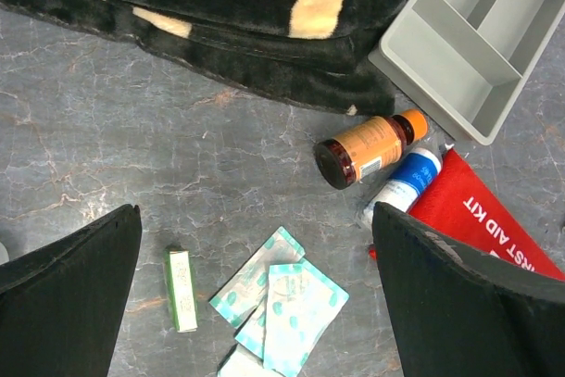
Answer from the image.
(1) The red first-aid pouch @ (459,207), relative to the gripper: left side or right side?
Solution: Right
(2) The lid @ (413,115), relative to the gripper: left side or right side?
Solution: Right
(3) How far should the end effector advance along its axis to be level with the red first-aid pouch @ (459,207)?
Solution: 12.2 centimetres
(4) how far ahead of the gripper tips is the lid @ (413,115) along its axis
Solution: 17.6 centimetres
